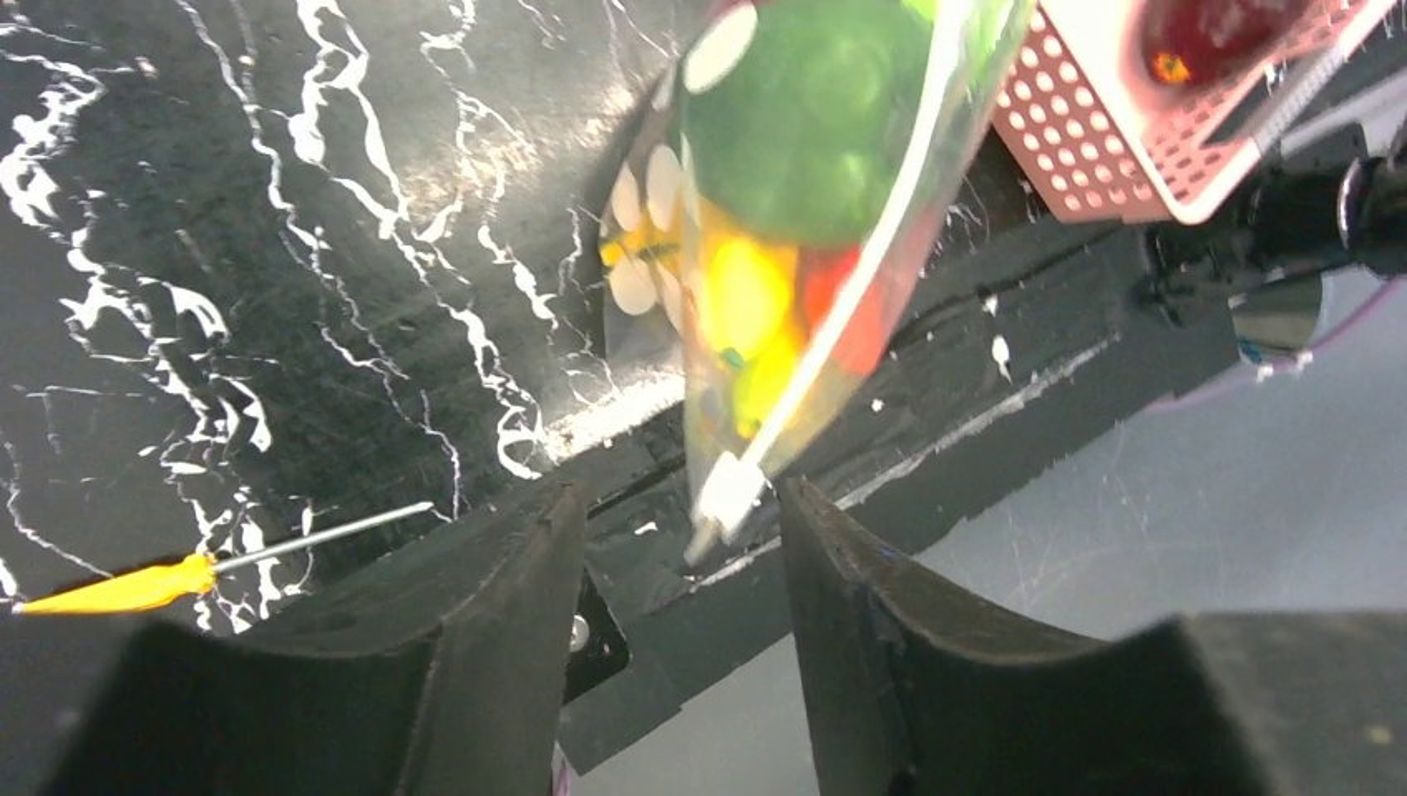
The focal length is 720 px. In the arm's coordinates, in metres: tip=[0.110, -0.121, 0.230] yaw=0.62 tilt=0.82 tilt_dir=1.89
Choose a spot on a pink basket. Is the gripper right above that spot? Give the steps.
Pink basket: pixel (1105, 133)
Going straight down, the gripper lands at: (548, 398)
Gap right in the picture ≈ 0.264 m
Gap up in the picture ≈ 0.132 m
Picture right, in the arm's axes = (cos(yaw), sin(yaw)) = (cos(0.62), sin(0.62)) = (0.814, 0.581)
Picture up, in the arm's axes = (-sin(yaw), cos(yaw)) = (-0.581, 0.814)
Move = gap right * picture right + gap up * picture up = 0.264 * (0.814, 0.581) + 0.132 * (-0.581, 0.814) = (0.138, 0.261) m
New position = tip + move = (0.110, -0.121) + (0.138, 0.261) = (0.248, 0.140) m
Distance to move = sqrt(0.138^2 + 0.261^2) = 0.295 m
Lined up (within 0.02 m)? 0.295 >= 0.02, so no
